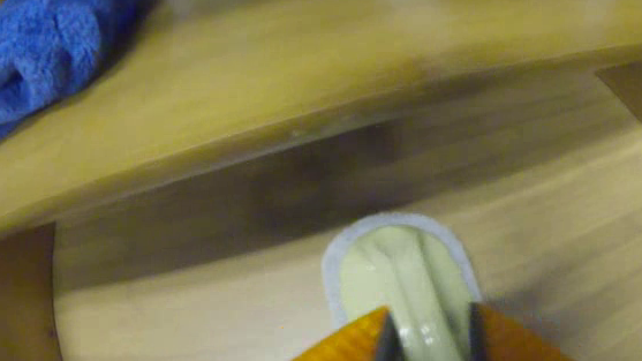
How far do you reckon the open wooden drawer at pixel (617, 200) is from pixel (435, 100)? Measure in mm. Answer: 162 mm
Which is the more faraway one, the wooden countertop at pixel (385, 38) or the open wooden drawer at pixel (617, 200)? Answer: the open wooden drawer
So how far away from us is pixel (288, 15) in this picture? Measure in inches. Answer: 6.5 in
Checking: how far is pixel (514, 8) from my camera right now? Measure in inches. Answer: 5.6 in
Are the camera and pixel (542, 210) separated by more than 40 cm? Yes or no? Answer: no
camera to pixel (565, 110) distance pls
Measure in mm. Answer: 236 mm
